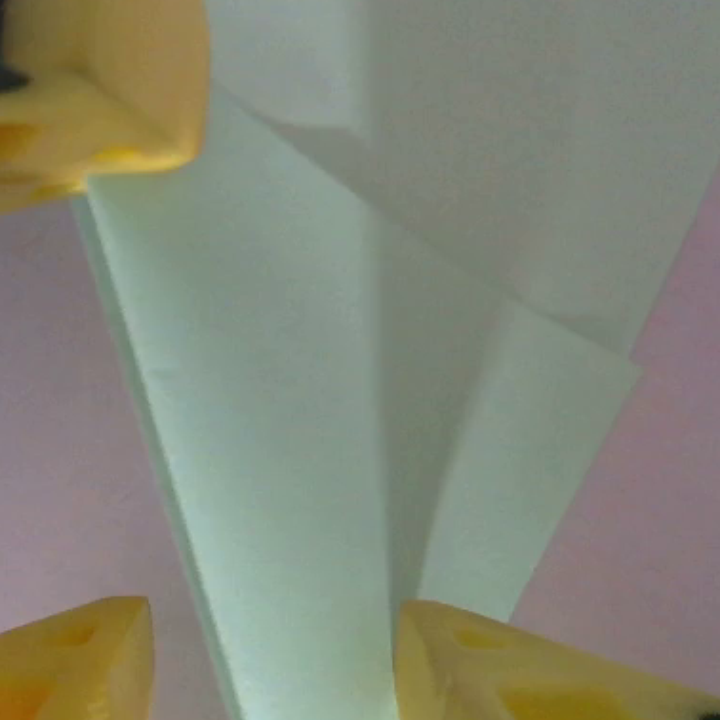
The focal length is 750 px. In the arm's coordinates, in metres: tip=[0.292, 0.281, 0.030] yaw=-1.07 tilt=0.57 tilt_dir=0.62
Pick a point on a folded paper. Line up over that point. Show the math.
Folded paper: at (290, 482)
Going straight down, the gripper lands at: (285, 604)
Error right in the picture: about 0.001 m
Error up in the picture: about 0.018 m
Picture right, in the arm's axes = (cos(yaw), sin(yaw)) = (cos(-1.07), sin(-1.07)) = (0.480, -0.877)
Picture up, in the arm's axes = (-sin(yaw), cos(yaw)) = (0.877, 0.480)
Move = error right * picture right + error up * picture up = 0.001 * (0.480, -0.877) + 0.018 * (0.877, 0.480) = (0.016, 0.008) m
New position = tip + move = (0.292, 0.281) + (0.016, 0.008) = (0.308, 0.289) m
Distance to move = sqrt(0.016^2 + 0.008^2) = 0.018 m
Lined up already (within 0.02 m)? 0.018 < 0.02, so yes
